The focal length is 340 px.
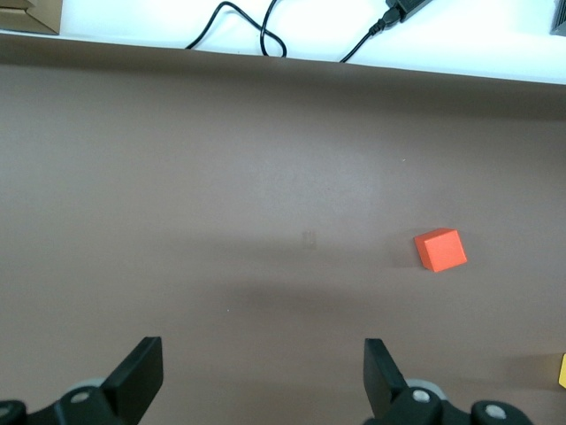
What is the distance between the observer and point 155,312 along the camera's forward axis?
22.24 inches

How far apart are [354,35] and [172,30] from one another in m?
0.294

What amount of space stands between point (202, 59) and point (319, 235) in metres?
0.335

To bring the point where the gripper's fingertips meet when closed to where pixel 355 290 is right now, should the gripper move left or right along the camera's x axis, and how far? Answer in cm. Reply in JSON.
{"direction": "right", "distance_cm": 12.2}

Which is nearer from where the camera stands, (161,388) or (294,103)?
(294,103)

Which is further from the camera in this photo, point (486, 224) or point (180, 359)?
point (180, 359)

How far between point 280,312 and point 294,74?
0.376m

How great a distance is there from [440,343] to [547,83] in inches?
16.99

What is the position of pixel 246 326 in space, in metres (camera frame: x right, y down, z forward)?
(-0.064, 0.179, 0.557)

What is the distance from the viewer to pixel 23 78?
55.7 cm

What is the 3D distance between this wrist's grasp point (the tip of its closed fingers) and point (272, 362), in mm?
431

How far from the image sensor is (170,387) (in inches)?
22.45

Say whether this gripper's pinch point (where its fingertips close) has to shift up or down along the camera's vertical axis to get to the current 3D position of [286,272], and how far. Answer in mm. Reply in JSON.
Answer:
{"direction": "down", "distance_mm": 27}

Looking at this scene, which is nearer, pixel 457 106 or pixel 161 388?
pixel 457 106

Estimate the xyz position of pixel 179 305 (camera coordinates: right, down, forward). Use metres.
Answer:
(-0.174, 0.146, 0.562)

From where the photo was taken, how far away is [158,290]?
1.846 feet

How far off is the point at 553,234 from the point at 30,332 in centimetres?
86.6

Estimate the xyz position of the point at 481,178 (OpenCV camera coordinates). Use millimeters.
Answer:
(301, -58, 524)

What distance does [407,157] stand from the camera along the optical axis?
0.529 m

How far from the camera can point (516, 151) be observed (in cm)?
51.9

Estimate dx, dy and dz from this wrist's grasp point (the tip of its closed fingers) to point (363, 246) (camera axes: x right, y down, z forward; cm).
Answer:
(13.3, -1.5, 37.6)

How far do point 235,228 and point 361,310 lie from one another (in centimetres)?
23.9

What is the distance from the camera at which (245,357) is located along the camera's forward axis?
560 millimetres

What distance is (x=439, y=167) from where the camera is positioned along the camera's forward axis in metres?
0.527

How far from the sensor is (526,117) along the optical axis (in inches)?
20.32
